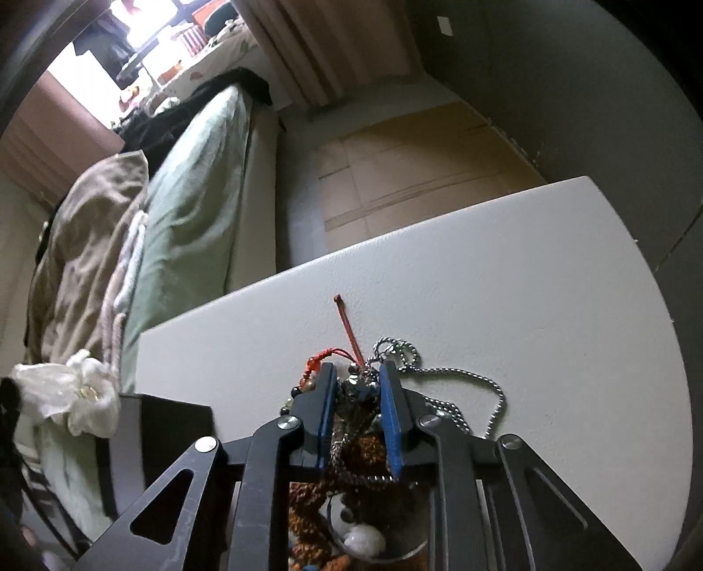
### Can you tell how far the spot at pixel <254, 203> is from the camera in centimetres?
62.2 cm

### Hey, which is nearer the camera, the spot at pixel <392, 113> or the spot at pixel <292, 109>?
the spot at pixel <392, 113>

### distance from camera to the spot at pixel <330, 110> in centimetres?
110.1 cm

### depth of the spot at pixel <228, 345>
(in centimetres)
17.4 cm

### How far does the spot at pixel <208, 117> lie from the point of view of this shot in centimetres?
53.8 cm

